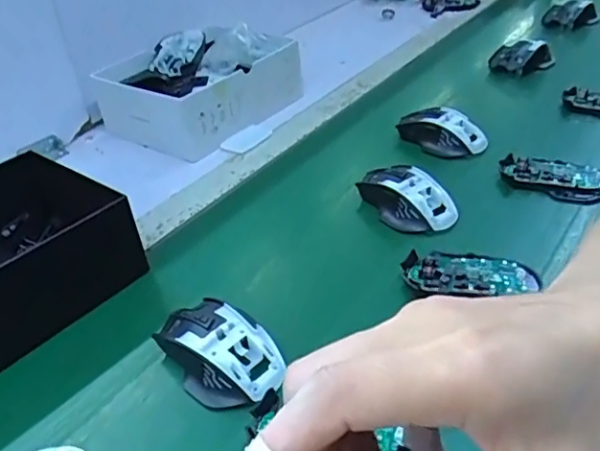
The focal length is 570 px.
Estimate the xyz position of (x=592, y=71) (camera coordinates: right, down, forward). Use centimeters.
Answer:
(47.6, -25.0, 92.0)

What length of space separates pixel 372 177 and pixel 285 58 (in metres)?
0.299

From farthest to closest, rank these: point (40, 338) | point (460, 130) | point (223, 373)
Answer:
point (460, 130), point (40, 338), point (223, 373)

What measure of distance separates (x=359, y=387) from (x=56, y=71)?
807 millimetres

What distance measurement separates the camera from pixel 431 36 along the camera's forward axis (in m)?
1.096

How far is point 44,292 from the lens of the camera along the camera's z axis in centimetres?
49.6

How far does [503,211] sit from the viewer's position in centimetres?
59.0

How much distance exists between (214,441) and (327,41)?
2.711ft

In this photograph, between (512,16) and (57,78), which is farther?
(512,16)

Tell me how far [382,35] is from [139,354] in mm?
836

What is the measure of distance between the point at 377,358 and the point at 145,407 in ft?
1.050

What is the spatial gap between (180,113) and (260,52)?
215mm

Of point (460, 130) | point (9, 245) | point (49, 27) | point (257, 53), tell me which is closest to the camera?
point (9, 245)

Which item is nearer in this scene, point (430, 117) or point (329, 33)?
point (430, 117)

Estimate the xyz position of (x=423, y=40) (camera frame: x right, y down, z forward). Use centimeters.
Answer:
(23.5, -35.3, 108.2)

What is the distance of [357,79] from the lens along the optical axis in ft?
2.924

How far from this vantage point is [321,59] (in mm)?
1029

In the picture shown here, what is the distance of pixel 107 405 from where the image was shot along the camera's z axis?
1.416 ft

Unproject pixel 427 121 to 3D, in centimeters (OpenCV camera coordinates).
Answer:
(15.5, -12.6, 68.6)

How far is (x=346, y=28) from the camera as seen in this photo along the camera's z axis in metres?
1.092

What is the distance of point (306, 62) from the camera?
1.035m

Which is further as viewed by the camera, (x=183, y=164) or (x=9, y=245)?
(x=183, y=164)

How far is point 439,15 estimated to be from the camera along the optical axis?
114.3 centimetres
